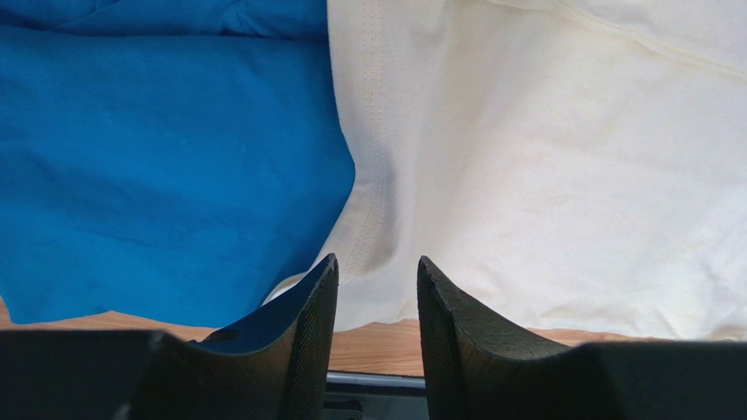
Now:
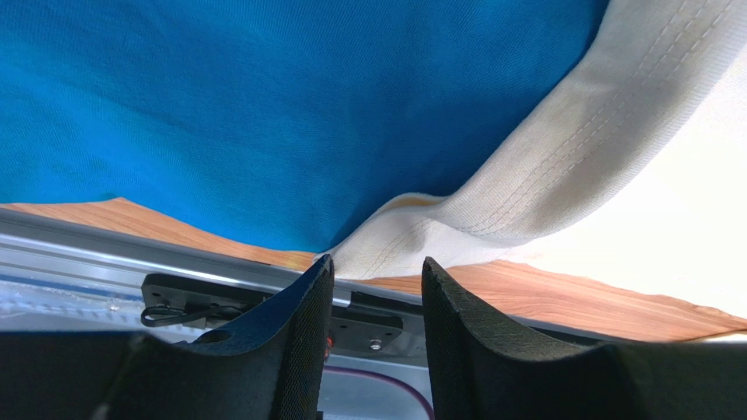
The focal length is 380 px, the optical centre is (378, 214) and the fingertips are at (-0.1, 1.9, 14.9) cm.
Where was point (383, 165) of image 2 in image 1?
[273, 253]
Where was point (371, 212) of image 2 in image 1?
[275, 286]
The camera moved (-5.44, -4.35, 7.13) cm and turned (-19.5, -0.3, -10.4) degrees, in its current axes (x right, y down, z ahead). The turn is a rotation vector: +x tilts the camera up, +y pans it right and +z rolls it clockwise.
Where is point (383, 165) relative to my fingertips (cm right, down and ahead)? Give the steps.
Same point in image 1: (273, 253)
Lens distortion: small
Without the rotation = (273, 253) rotated by (19.5, 0.3, 10.4) degrees = (278, 102)
Parallax in x = 278 − 383 = -105 px
Pixels from centre = 278 − 378 = -100 px
Depth = (focal length × move right − pixels from centre × move ahead) ÷ parallax = (380 × (-5.44) − (-100) × 7.13) ÷ (-105) = (-2067.2 − (-713)) ÷ (-105) = -1354.2 ÷ (-105) = 12.9 cm
Right of the camera = (x − centre x) × depth ÷ focal length = (383 − 378) × 12.9 ÷ 380 = 0.2 cm
Down from the camera = (y − centre y) × depth ÷ focal length = (165 − 214) × 12.9 ÷ 380 = -1.7 cm
From the fingertips = (right, down, depth) − fingertips = (0.2, -1.7, 12.9) − (-0.1, 1.9, 14.9) = (0.3, -3.6, -2.0) cm
Between the fingers? no
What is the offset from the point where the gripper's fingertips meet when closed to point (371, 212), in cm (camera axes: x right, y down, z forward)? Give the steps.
Same point in image 1: (275, 286)
Lens distortion: small
Without the rotation = (275, 286) rotated by (19.5, 0.3, 10.4) degrees = (277, 136)
Parallax in x = 277 − 371 = -94 px
Pixels from centre = 277 − 378 = -101 px
Depth = (focal length × move right − pixels from centre × move ahead) ÷ parallax = (380 × (-5.44) − (-101) × 7.13) ÷ (-94) = (-2067.2 − (-720.13)) ÷ (-94) = -1347.07 ÷ (-94) = 14.3 cm
Right of the camera = (x − centre x) × depth ÷ focal length = (371 − 378) × 14.3 ÷ 380 = -0.3 cm
Down from the camera = (y − centre y) × depth ÷ focal length = (212 − 214) × 14.3 ÷ 380 = -0.1 cm
From the fingertips = (right, down, depth) − fingertips = (-0.3, -0.1, 14.3) − (-0.1, 1.9, 14.9) = (-0.2, -2.0, -0.6) cm
Between the fingers? maybe
